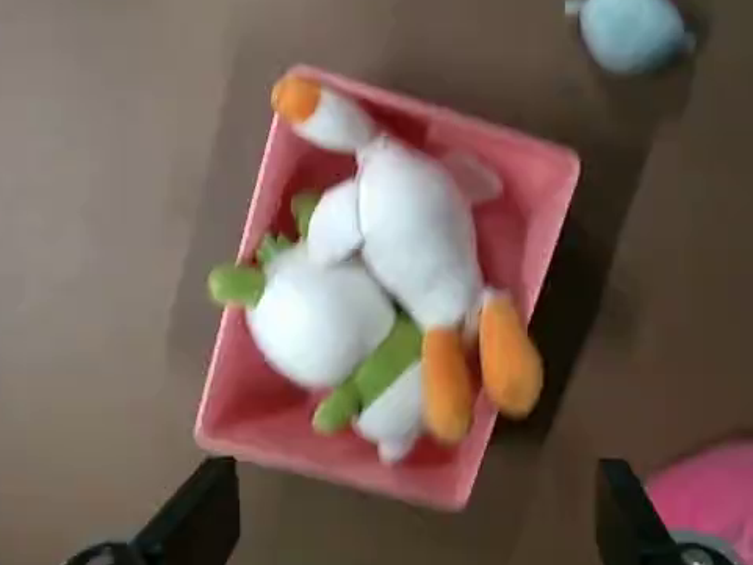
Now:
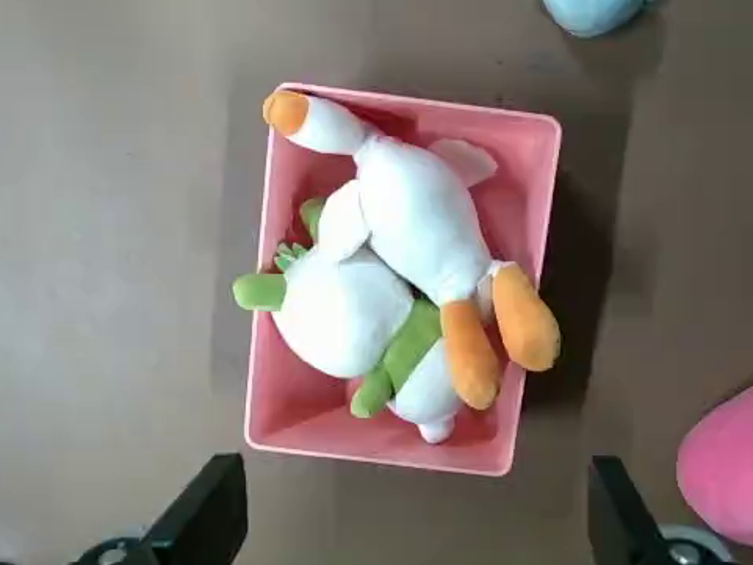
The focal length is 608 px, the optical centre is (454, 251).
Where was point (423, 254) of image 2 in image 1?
[414, 272]
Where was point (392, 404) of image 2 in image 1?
[356, 420]
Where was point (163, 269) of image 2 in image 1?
[132, 236]
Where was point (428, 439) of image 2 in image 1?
[386, 459]
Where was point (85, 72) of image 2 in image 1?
[77, 11]
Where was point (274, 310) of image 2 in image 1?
[249, 307]
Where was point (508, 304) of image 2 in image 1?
[494, 339]
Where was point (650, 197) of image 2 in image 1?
[650, 245]
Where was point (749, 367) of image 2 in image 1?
[716, 428]
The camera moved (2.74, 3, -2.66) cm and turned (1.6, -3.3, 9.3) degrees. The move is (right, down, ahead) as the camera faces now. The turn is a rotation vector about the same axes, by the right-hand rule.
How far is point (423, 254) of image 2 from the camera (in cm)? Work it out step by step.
Same point in image 1: (414, 272)
Lens distortion: small
Without the rotation = (414, 272) rotated by (-1.6, 3.3, -9.3) degrees = (454, 292)
Disparity in y = 292 − 254 = 38 px
Pixels from centre = 292 − 251 = 41 px
Depth = (focal length × move down − pixels from centre × move ahead) / disparity = (608 × 3 − 41 × (-2.66)) / 38 = (1824 − (-109.06)) / 38 = 1933.06 / 38 = 50.9 cm
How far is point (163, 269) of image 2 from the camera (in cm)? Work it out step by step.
Same point in image 1: (132, 236)
Lens distortion: small
Without the rotation = (132, 236) rotated by (-1.6, 3.3, -9.3) degrees = (178, 301)
Disparity in y = 301 − 269 = 32 px
Pixels from centre = 301 − 251 = 50 px
Depth = (focal length × move down − pixels from centre × move ahead) / disparity = (608 × 3 − 50 × (-2.66)) / 32 = (1824 − (-133)) / 32 = 1957 / 32 = 61.2 cm
